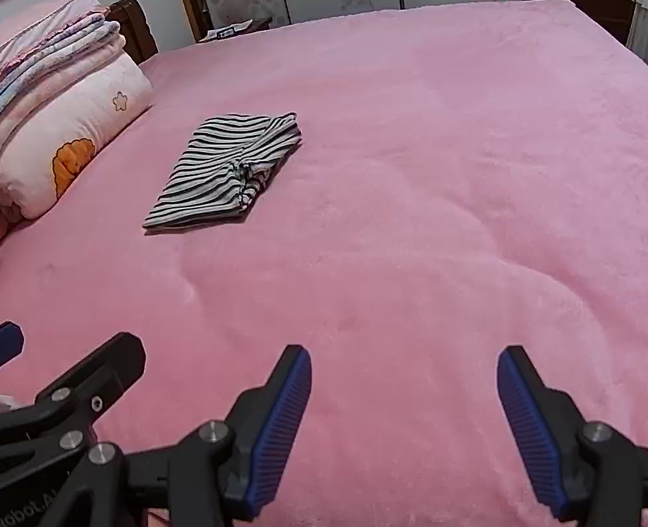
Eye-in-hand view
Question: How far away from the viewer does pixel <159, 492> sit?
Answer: Estimated at 76 mm.

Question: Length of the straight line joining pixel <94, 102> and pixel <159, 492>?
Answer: Estimated: 1211 mm.

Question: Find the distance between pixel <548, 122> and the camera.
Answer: The camera is 560 mm from pixel <548, 122>.

